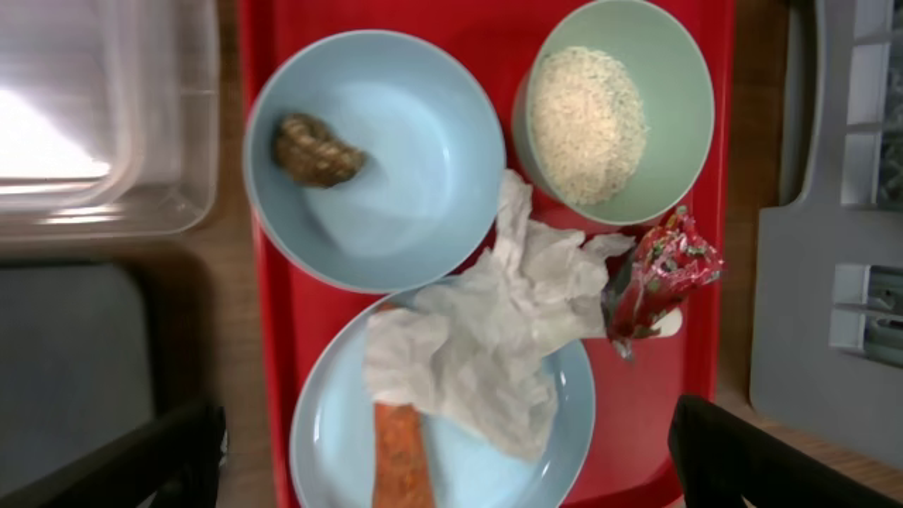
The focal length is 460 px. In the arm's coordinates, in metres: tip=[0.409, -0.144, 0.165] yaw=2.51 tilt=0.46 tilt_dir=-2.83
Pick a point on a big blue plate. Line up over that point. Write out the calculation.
Big blue plate: pixel (325, 438)
Going straight down, the gripper lands at: (363, 288)
Gap right in the picture ≈ -0.023 m
Gap up in the picture ≈ -0.087 m
Picture right, in the arm's axes = (cos(yaw), sin(yaw)) = (cos(2.51), sin(2.51)) = (-0.807, 0.590)
Picture up, in the arm's axes = (-sin(yaw), cos(yaw)) = (-0.590, -0.807)
Move = gap right · picture right + gap up · picture up = -0.023 · (-0.807, 0.590) + (-0.087) · (-0.590, -0.807) = (0.070, 0.057) m
Target = tip + move = (0.409, -0.144) + (0.070, 0.057) = (0.479, -0.087) m
Distance to move = √(0.070² + 0.057²) = 0.090 m
Lined up before the move (within 0.02 m)? 0.090 ≥ 0.02, so no
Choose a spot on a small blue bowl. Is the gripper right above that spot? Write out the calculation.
Small blue bowl: pixel (422, 155)
Going straight down, the gripper lands at: (363, 288)
Gap right in the picture ≈ 0.032 m
Gap up in the picture ≈ 0.075 m
Picture right, in the arm's axes = (cos(yaw), sin(yaw)) = (cos(2.51), sin(2.51)) = (-0.807, 0.590)
Picture up, in the arm's axes = (-sin(yaw), cos(yaw)) = (-0.590, -0.807)
Move = gap right · picture right + gap up · picture up = 0.032 · (-0.807, 0.590) + 0.075 · (-0.590, -0.807) = (-0.070, -0.042) m
Target = tip + move = (0.409, -0.144) + (-0.070, -0.042) = (0.339, -0.186) m
Distance to move = √((-0.070)² + (-0.042)²) = 0.082 m
Lined up (within 0.02 m)? 0.082 ≥ 0.02, so no
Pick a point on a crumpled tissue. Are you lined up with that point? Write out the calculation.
Crumpled tissue: pixel (480, 332)
Going straight down, the gripper lands at: (363, 288)
Gap right in the picture ≈ 0.056 m
Gap up in the picture ≈ -0.019 m
Picture right, in the arm's axes = (cos(yaw), sin(yaw)) = (cos(2.51), sin(2.51)) = (-0.807, 0.590)
Picture up, in the arm's axes = (-sin(yaw), cos(yaw)) = (-0.590, -0.807)
Move = gap right · picture right + gap up · picture up = 0.056 · (-0.807, 0.590) + (-0.019) · (-0.590, -0.807) = (-0.034, 0.048) m
Target = tip + move = (0.409, -0.144) + (-0.034, 0.048) = (0.375, -0.096) m
Distance to move = √((-0.034)² + 0.048²) = 0.059 m
Lined up (within 0.02 m)? 0.059 ≥ 0.02, so no
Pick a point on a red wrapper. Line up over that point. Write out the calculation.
Red wrapper: pixel (661, 275)
Going straight down, the gripper lands at: (363, 288)
Gap right in the picture ≈ 0.201 m
Gap up in the picture ≈ 0.003 m
Picture right, in the arm's axes = (cos(yaw), sin(yaw)) = (cos(2.51), sin(2.51)) = (-0.807, 0.590)
Picture up, in the arm's axes = (-sin(yaw), cos(yaw)) = (-0.590, -0.807)
Move = gap right · picture right + gap up · picture up = 0.201 · (-0.807, 0.590) + 0.003 · (-0.590, -0.807) = (-0.164, 0.116) m
Target = tip + move = (0.409, -0.144) + (-0.164, 0.116) = (0.245, -0.028) m
Distance to move = √((-0.164)² + 0.116²) = 0.201 m
Lined up before the move (within 0.02 m)? 0.201 ≥ 0.02, so no
